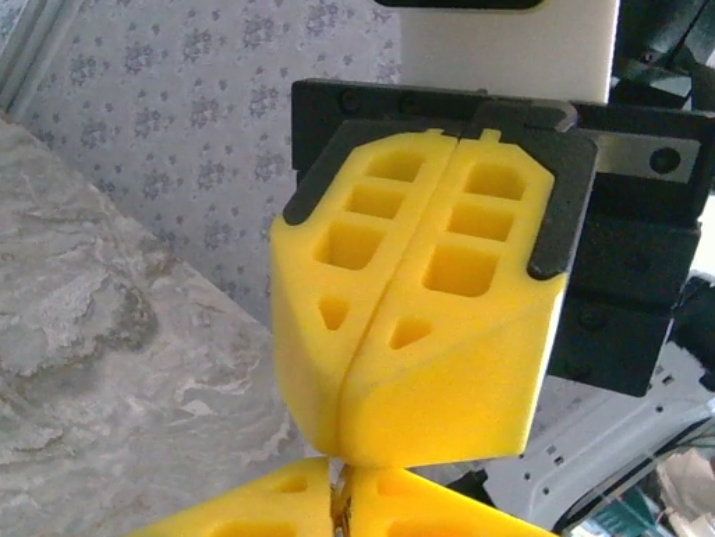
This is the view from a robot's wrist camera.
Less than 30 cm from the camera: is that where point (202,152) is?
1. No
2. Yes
1.
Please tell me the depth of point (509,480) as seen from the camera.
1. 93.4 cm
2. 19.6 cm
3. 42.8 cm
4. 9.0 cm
3.
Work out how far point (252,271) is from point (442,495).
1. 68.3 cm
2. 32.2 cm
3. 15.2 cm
1.
